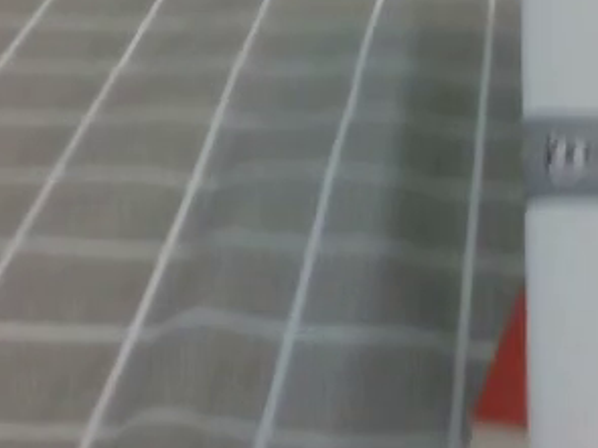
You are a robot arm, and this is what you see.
Input: In this picture, how far from the camera is the point at (213, 374) in cm?
Output: 35.3
Input: Along the viewing direction, how far away is the point at (311, 11) in cm?
Output: 55.5
Input: quick q: the point at (309, 128) under 76 cm from the cam? Reply YES or NO.
Output: YES
Input: What depth does the camera see the point at (173, 146) at in cm?
Output: 46.2
Input: Which lies at a shorter distance from the camera: the point at (530, 307) or the point at (430, 142)?
Output: point at (530, 307)
